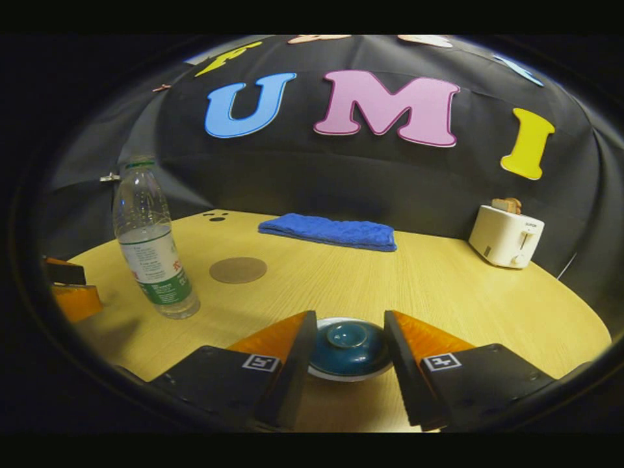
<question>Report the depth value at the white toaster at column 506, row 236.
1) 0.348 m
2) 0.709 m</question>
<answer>1) 0.348 m</answer>
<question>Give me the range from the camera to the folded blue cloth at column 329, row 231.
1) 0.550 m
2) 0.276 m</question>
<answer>1) 0.550 m</answer>
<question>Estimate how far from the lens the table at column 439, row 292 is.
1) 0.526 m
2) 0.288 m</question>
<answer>2) 0.288 m</answer>
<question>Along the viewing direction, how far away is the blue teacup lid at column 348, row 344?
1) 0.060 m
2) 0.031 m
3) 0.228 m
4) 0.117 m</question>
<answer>4) 0.117 m</answer>
